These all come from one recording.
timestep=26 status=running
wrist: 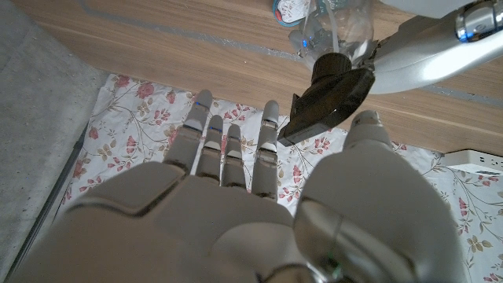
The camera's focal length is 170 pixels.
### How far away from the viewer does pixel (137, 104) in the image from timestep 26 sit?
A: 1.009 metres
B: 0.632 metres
B

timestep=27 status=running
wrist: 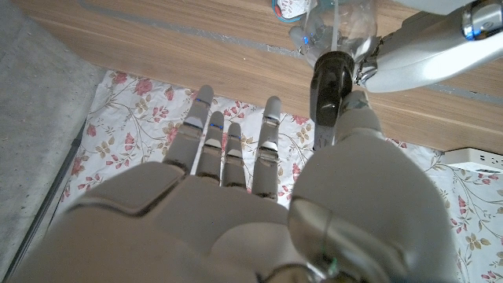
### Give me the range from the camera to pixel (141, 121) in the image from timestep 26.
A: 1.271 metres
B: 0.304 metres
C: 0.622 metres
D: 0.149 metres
C

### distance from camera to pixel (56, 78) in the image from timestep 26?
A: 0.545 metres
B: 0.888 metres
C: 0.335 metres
A

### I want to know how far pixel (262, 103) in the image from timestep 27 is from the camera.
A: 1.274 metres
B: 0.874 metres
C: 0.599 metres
C

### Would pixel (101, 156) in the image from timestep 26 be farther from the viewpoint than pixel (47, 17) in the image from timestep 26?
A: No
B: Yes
B

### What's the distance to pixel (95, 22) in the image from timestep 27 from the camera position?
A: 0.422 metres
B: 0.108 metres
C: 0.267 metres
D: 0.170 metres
A

